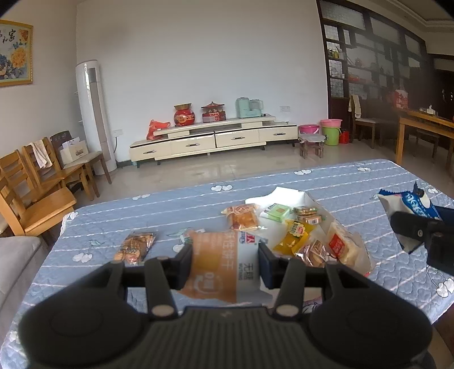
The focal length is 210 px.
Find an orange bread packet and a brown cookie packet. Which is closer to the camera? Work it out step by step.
Orange bread packet: at (243, 217), depth ≈ 43.6 cm
Brown cookie packet: at (136, 245), depth ≈ 39.3 cm
Compare the depths: 39.3 < 43.6
Closer to the camera: brown cookie packet
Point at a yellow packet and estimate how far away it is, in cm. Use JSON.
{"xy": [292, 237], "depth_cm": 34.9}
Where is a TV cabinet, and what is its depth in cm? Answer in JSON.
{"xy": [216, 139], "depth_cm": 247.7}
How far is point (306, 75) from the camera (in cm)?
238.3
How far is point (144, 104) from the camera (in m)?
2.370
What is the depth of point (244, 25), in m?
2.018
